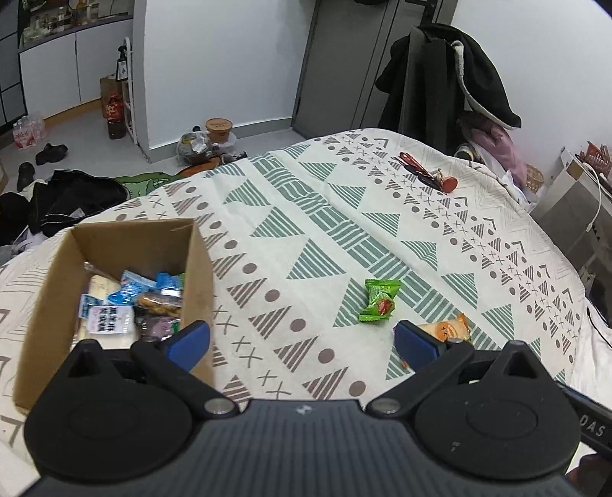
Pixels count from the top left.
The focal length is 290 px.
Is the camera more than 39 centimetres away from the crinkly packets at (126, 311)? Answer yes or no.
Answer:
no
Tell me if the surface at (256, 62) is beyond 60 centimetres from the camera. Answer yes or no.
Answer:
yes
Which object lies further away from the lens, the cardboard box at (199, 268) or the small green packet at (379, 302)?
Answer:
small green packet
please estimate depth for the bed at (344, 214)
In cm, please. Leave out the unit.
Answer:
45.2
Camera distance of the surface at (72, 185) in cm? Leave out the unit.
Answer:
72.7
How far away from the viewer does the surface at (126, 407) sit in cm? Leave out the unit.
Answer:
5.1
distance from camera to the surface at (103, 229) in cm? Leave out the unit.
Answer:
24.2
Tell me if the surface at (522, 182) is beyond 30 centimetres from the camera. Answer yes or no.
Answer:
yes
